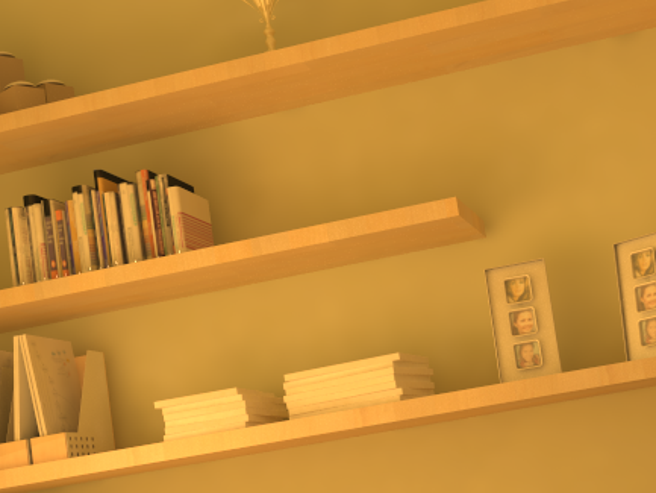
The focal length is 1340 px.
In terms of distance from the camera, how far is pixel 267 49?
3311 millimetres

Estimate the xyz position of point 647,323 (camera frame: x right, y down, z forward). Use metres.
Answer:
(0.66, 0.16, 2.74)

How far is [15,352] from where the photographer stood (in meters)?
3.10

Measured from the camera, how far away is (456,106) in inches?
124

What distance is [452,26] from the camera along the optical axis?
2857 mm

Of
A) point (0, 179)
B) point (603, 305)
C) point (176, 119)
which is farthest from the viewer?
point (0, 179)

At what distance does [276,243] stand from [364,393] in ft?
1.23

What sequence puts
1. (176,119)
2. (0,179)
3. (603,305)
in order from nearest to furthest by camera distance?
1. (603,305)
2. (176,119)
3. (0,179)

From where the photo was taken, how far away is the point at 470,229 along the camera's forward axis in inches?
116

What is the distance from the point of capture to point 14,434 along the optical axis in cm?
317

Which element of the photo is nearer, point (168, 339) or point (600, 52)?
point (600, 52)

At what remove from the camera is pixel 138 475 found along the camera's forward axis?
3.25 meters

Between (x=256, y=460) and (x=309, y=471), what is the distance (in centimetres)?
13

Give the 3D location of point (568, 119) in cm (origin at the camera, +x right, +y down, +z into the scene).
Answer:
(55, -29, 306)

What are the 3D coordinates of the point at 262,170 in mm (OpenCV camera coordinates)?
(-154, -181, 3266)

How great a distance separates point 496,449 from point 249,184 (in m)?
0.88

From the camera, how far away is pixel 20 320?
328 cm

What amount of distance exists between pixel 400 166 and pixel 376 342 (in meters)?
0.42

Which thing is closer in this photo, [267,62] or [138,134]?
[267,62]

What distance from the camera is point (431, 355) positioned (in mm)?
3071

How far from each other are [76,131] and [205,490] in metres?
0.90

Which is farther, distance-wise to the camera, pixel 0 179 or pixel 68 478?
pixel 0 179

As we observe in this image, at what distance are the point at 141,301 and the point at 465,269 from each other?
78 centimetres
